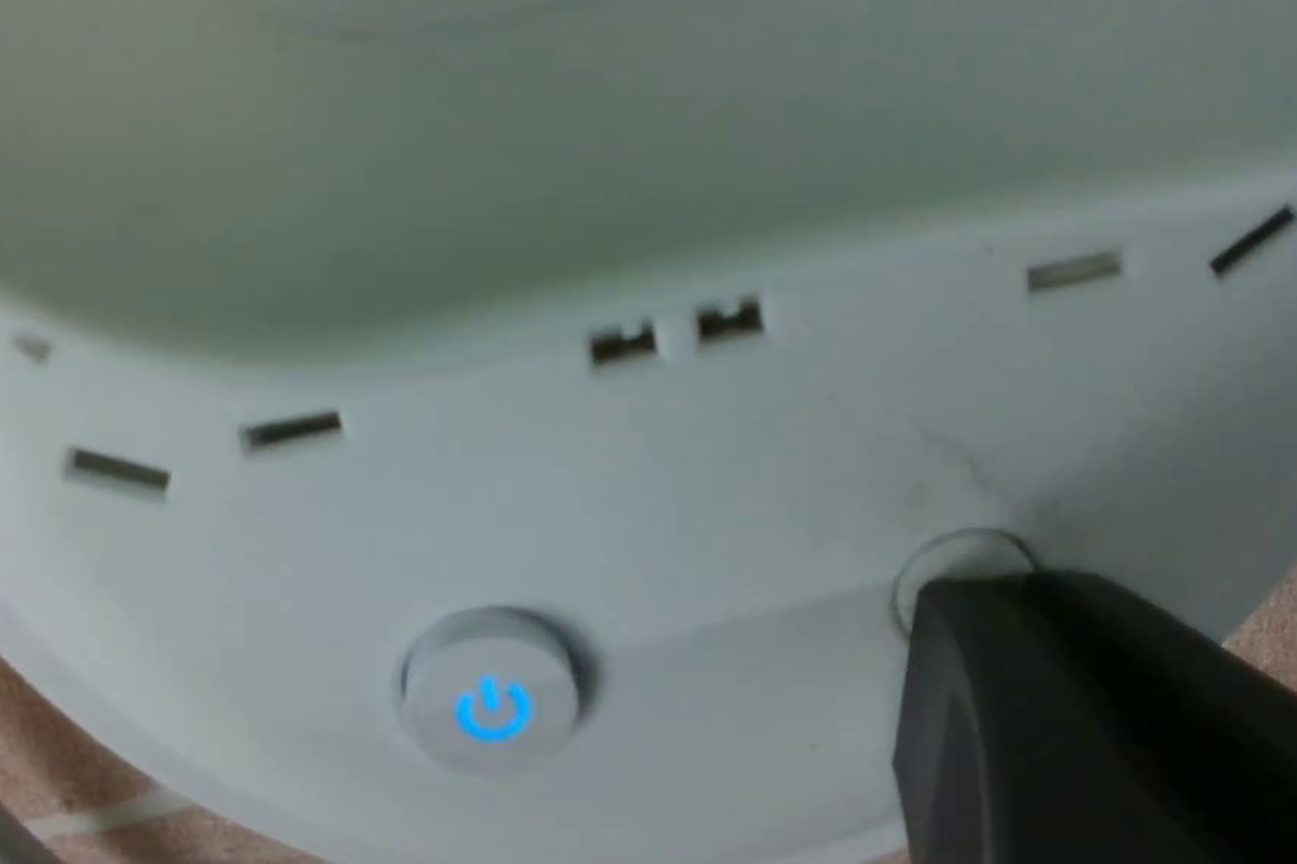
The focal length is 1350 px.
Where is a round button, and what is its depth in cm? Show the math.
Location: (487, 666)
Edge pixels: (403, 691), (577, 691)
Apparent span = 577 - 403 = 174 px
Real span ≈ 1.5 cm
Depth = focal length × real span / apparent span = 1350 × 1.5 / 174 = 11.6 cm
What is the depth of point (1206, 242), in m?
0.113
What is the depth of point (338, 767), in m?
0.123
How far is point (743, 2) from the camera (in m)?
0.096
